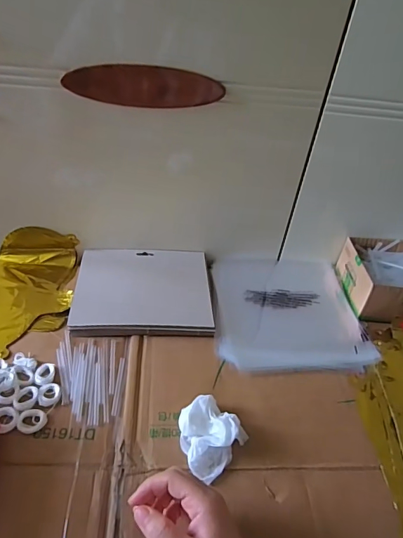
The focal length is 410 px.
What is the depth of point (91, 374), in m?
0.485
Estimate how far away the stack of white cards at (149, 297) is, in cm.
59.8
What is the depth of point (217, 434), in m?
0.419
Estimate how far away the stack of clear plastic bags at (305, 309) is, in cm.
61.8
